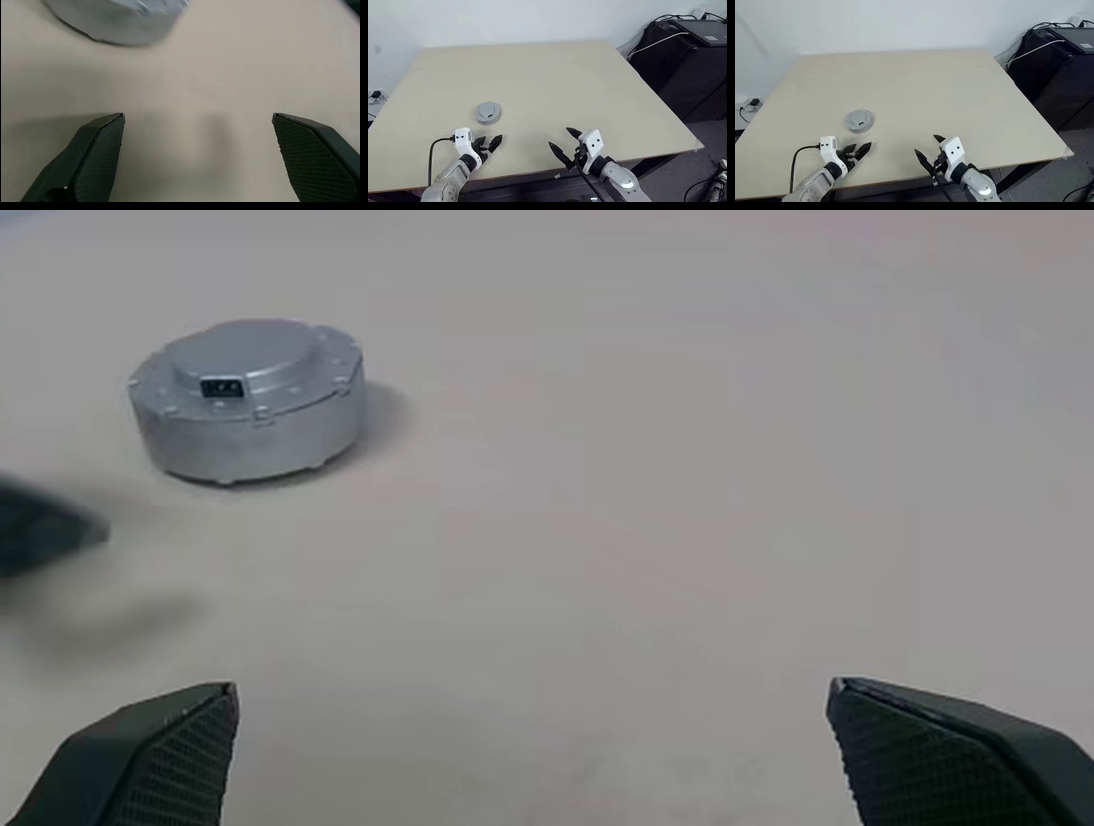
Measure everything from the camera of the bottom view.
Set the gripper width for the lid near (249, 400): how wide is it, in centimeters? ~8.4 cm
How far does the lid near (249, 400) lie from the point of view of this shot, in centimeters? ~30.9 cm
